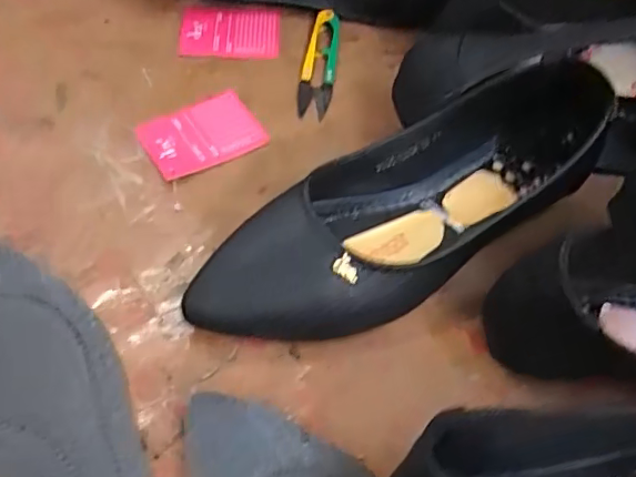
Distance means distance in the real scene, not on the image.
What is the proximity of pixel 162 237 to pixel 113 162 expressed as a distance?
6.8 centimetres

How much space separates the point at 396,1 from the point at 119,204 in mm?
249

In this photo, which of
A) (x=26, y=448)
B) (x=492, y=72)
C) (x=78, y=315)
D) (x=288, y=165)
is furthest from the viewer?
(x=288, y=165)

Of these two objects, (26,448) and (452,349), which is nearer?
(26,448)

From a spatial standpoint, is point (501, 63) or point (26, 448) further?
point (501, 63)

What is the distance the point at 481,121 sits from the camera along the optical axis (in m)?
0.369

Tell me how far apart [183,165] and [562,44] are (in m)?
0.238

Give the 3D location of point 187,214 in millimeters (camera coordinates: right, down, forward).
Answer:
(-79, -14, 373)

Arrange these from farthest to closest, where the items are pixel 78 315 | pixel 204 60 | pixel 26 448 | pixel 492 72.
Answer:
1. pixel 204 60
2. pixel 492 72
3. pixel 78 315
4. pixel 26 448

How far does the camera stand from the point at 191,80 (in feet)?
1.419

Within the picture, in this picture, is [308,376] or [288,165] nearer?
[308,376]

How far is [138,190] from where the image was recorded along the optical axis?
38.1 centimetres

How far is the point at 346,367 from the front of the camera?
0.327 m

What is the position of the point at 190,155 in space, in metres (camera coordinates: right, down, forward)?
(-0.082, -0.053, 0.398)

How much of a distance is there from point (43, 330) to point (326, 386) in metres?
0.148

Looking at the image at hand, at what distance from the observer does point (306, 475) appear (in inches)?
11.19

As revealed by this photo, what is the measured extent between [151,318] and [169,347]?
1.9 cm

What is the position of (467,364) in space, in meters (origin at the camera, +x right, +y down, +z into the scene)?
(0.080, 0.067, 0.334)

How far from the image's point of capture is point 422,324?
1.113ft

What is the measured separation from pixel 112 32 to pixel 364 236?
0.261 metres

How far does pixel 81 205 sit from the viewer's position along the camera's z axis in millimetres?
373

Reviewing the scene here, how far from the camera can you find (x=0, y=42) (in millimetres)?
455

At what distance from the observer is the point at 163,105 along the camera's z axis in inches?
16.45
